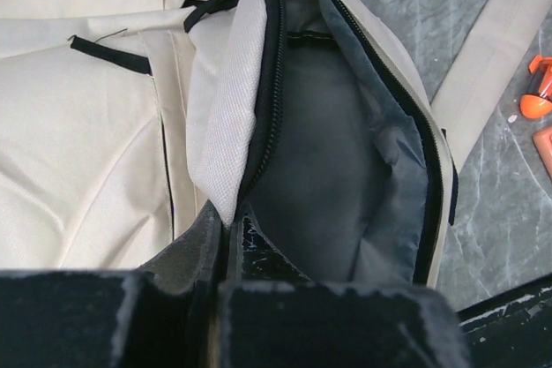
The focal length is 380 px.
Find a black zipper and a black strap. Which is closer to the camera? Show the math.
Black zipper: pixel (435, 191), depth ≈ 23.7 cm
Black strap: pixel (133, 63), depth ≈ 27.5 cm
Depths: 23.7 < 27.5
Closer: black zipper
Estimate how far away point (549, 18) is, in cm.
31.8
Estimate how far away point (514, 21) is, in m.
0.317
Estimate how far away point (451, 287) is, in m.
0.321
